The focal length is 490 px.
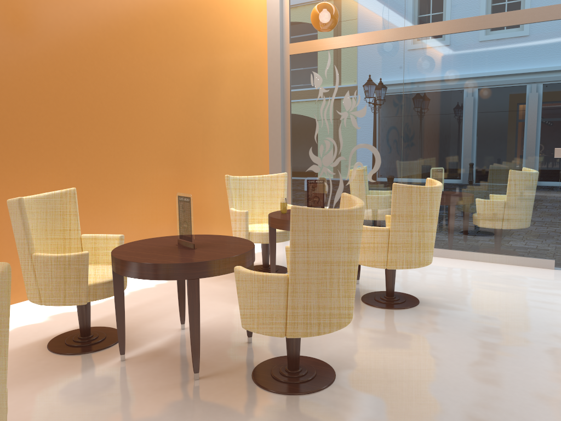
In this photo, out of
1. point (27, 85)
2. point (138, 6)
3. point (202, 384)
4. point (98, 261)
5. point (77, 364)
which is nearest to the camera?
point (202, 384)

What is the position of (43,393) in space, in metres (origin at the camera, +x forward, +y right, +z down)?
(2.59, -1.27, 0.98)

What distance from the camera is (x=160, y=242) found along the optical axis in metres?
3.20

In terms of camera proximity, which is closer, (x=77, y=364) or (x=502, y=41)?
(x=77, y=364)

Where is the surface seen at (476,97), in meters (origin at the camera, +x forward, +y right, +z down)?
(5.25, 2.12, -1.22)

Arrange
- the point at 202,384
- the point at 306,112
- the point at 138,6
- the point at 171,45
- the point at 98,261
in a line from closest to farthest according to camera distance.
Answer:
the point at 202,384
the point at 98,261
the point at 138,6
the point at 171,45
the point at 306,112

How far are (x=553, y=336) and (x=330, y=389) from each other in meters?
1.71

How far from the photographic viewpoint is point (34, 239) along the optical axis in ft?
10.7

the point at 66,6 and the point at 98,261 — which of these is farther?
the point at 66,6

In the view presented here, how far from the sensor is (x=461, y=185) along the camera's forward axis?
214 inches

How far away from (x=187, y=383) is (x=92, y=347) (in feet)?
2.82

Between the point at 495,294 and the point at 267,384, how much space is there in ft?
8.22

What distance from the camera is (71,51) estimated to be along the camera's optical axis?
13.4ft

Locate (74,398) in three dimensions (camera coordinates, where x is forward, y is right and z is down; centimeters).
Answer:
(254, -108, 98)

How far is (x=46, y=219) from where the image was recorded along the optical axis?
337cm

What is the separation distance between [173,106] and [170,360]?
9.73 feet

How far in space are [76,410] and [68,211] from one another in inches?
60.8

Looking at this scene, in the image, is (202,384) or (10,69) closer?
(202,384)

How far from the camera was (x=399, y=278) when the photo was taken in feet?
15.7

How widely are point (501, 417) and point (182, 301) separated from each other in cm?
212

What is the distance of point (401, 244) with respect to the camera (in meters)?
3.68

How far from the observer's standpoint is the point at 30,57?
379 cm

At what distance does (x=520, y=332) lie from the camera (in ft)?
11.0
